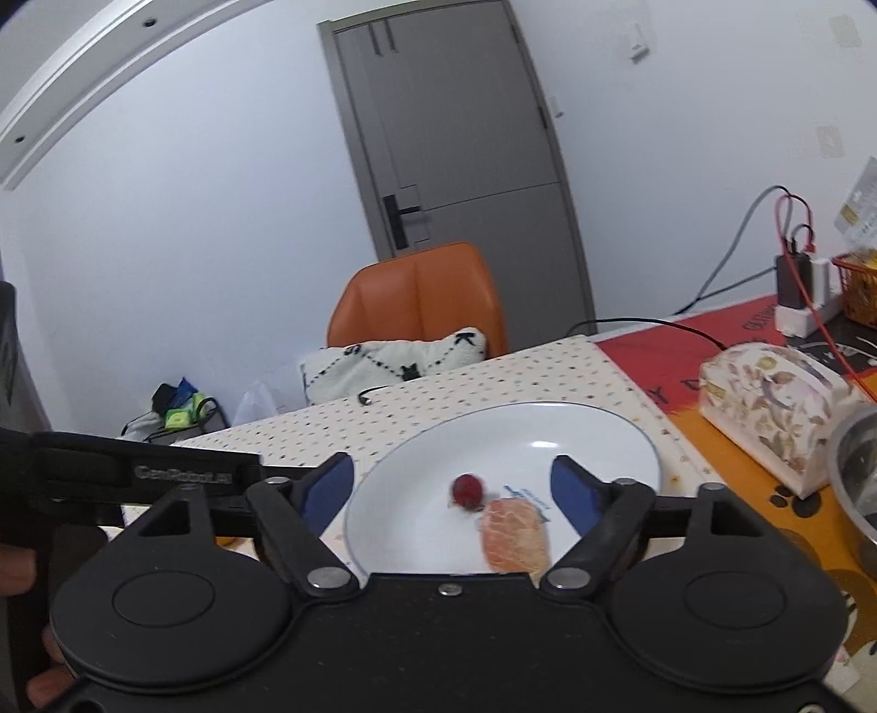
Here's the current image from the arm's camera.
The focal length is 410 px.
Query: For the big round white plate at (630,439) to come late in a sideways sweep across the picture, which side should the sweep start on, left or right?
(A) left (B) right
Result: A
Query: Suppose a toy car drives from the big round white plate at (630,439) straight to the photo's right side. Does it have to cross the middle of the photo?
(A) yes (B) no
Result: B
